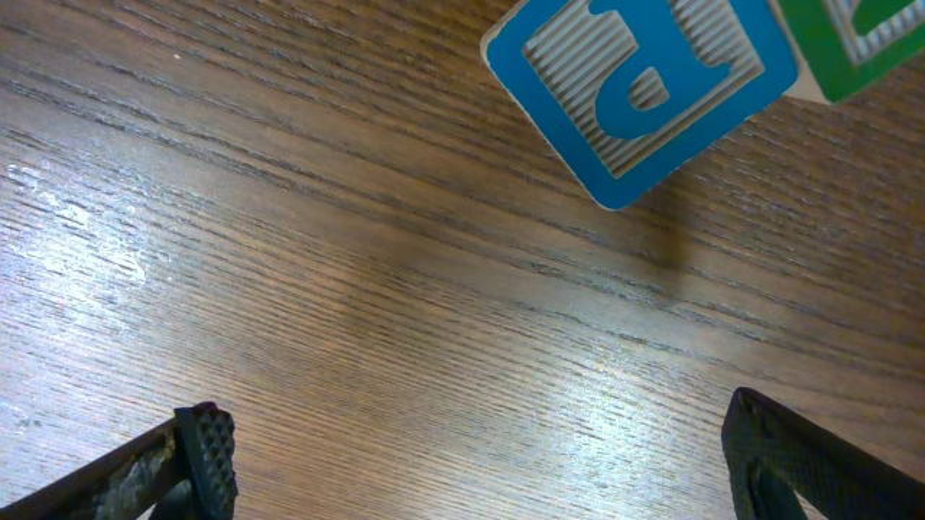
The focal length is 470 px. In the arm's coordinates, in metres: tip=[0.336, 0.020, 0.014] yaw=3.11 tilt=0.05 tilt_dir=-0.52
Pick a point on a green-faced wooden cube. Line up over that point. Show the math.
Green-faced wooden cube: at (859, 36)
Going straight down, the gripper lands at: (464, 355)
Error right in the picture: about 0.048 m
Error up in the picture: about 0.072 m
Picture right, in the arm's axes = (cos(yaw), sin(yaw)) = (cos(3.11), sin(3.11)) = (-1.000, 0.032)
Picture up, in the arm's axes = (-sin(yaw), cos(yaw)) = (-0.032, -1.000)
Move = error right * picture right + error up * picture up = 0.048 * (-1.000, 0.032) + 0.072 * (-0.032, -1.000) = (-0.050, -0.070) m
Target = tip + move = (0.336, 0.020) + (-0.050, -0.070) = (0.286, -0.050) m
Length of the move = sqrt((-0.050)^2 + (-0.070)^2) = 0.086 m
Lined up before moving (within 0.02 m)? 0.086 >= 0.02, so no
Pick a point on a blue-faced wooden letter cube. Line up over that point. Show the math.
Blue-faced wooden letter cube: at (638, 77)
Going straight down, the gripper lands at: (464, 355)
Error right in the picture: about 0.023 m
Error up in the picture: about 0.067 m
Picture right, in the arm's axes = (cos(yaw), sin(yaw)) = (cos(3.11), sin(3.11)) = (-1.000, 0.032)
Picture up, in the arm's axes = (-sin(yaw), cos(yaw)) = (-0.032, -1.000)
Move = error right * picture right + error up * picture up = 0.023 * (-1.000, 0.032) + 0.067 * (-0.032, -1.000) = (-0.025, -0.066) m
Target = tip + move = (0.336, 0.020) + (-0.025, -0.066) = (0.311, -0.046) m
Length of the move = sqrt((-0.025)^2 + (-0.066)^2) = 0.071 m
Lined up before moving (within 0.02 m)? 0.071 >= 0.02, so no
